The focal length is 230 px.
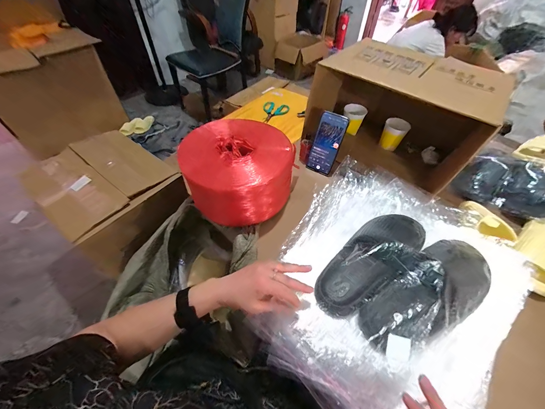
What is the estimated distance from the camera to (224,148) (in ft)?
1.733

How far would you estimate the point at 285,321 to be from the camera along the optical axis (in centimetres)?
41.2

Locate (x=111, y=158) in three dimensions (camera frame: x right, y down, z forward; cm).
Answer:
(-59.8, -17.2, 86.8)

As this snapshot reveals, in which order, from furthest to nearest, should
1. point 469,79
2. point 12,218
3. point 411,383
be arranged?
point 12,218 > point 469,79 > point 411,383

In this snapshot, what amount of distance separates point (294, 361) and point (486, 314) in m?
0.340

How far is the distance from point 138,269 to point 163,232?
13.1cm

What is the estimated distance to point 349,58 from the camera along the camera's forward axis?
0.594 metres

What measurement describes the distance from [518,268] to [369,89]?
1.927 ft

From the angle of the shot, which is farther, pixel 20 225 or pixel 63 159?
pixel 20 225

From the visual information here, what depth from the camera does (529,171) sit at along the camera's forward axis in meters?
0.596

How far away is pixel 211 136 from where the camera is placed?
0.575m

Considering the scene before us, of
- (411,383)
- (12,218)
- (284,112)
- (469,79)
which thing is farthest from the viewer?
(12,218)

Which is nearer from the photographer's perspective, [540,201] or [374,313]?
[374,313]

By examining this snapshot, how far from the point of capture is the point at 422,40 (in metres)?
1.758

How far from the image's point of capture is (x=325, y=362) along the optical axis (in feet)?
1.222

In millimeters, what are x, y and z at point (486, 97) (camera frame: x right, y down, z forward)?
(450, -225, 494)

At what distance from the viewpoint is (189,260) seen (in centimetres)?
72.0

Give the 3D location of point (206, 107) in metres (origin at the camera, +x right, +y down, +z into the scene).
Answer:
(-0.530, -0.784, 1.885)

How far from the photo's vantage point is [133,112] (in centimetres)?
193.2

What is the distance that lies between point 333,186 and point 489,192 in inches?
17.12

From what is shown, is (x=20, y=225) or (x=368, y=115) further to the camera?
(x=20, y=225)

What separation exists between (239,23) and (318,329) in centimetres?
214.3

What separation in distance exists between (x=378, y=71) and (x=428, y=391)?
0.616 meters
